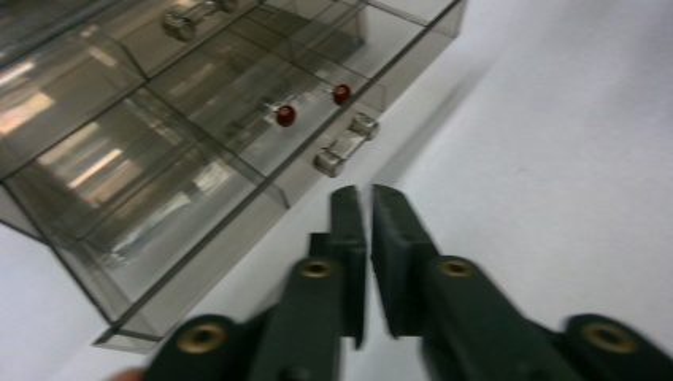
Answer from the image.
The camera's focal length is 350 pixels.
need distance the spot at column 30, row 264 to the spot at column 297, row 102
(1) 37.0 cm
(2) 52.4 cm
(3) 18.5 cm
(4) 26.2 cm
3
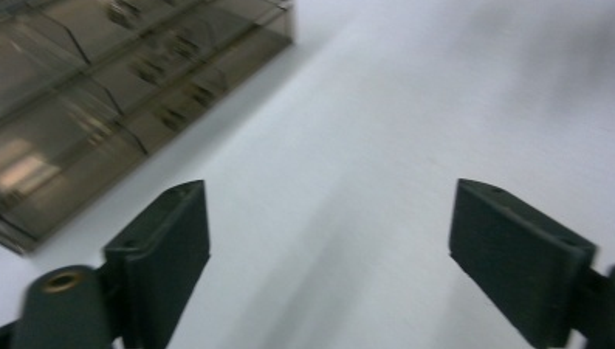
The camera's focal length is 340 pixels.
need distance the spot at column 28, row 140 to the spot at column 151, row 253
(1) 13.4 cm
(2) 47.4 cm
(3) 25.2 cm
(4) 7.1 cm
1
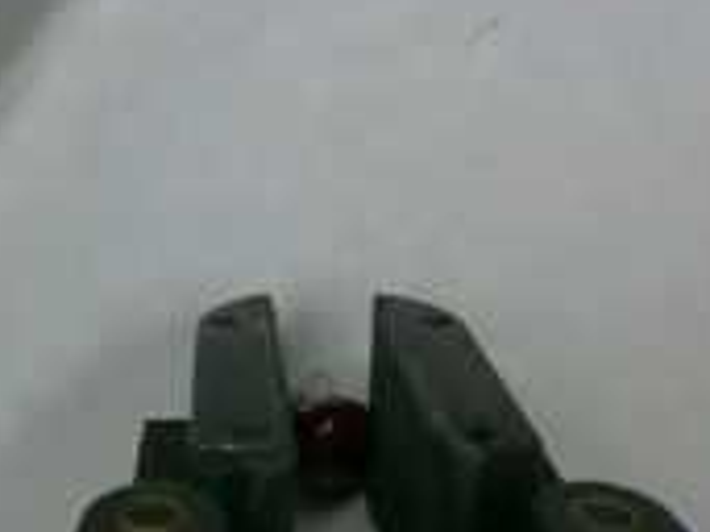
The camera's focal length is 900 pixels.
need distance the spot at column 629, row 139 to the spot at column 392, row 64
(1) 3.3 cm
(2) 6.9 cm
1
